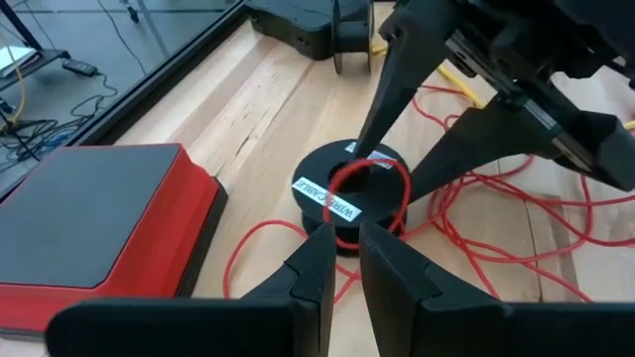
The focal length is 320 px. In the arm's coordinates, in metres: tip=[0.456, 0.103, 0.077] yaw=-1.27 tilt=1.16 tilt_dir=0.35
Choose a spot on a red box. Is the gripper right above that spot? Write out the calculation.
Red box: pixel (94, 223)
Going straight down, the gripper lands at: (358, 327)
Gap right in the picture ≈ -0.125 m
Gap up in the picture ≈ 0.035 m
Picture right, in the arm's axes = (cos(yaw), sin(yaw)) = (cos(-1.27), sin(-1.27)) = (0.296, -0.955)
Picture up, in the arm's axes = (-sin(yaw), cos(yaw)) = (0.955, 0.296)
Move = gap right * picture right + gap up * picture up = -0.125 * (0.296, -0.955) + 0.035 * (0.955, 0.296) = (-0.004, 0.130) m
Goal = tip + move = (0.456, 0.103) + (-0.004, 0.130) = (0.452, 0.233) m
Length of the move = sqrt((-0.004)^2 + 0.130^2) = 0.130 m
Lined up (within 0.02 m)? 0.130 >= 0.02, so no
